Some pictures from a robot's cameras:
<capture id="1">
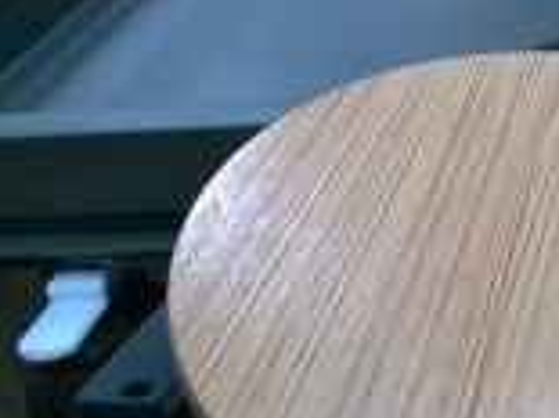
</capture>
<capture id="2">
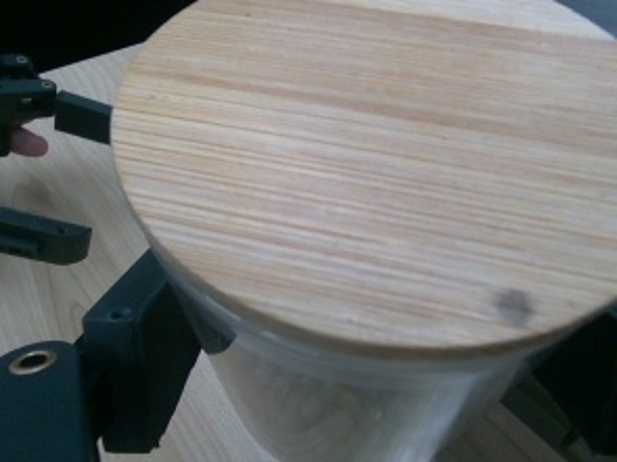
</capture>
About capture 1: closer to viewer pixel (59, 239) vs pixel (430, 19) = Pixel (59, 239)
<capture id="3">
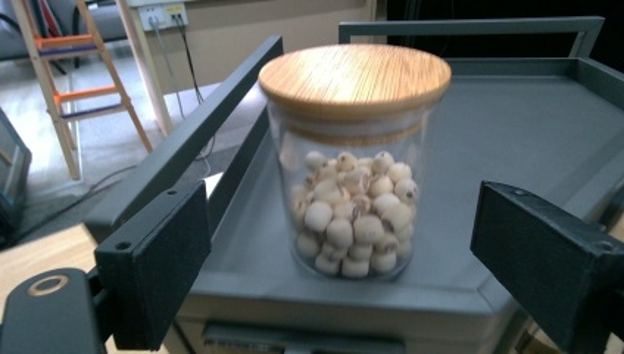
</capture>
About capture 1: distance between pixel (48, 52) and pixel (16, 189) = 9.5 centimeters
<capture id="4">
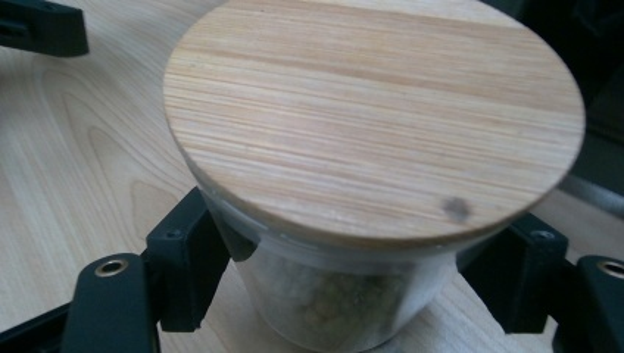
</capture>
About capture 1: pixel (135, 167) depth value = 15.1 centimeters
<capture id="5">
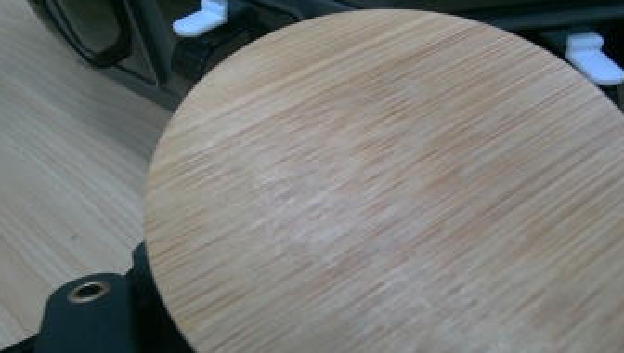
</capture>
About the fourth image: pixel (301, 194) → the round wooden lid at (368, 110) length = 2.1 centimeters
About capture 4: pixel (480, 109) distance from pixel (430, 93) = 0.9 centimeters
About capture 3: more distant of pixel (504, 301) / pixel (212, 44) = Pixel (212, 44)
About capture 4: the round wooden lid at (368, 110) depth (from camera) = 5.8 centimeters
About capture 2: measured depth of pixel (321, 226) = 5.0 centimeters
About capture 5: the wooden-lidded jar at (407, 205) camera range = 6.6 centimeters
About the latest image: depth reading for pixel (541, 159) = 6.9 centimeters
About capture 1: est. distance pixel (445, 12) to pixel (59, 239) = 12.7 centimeters
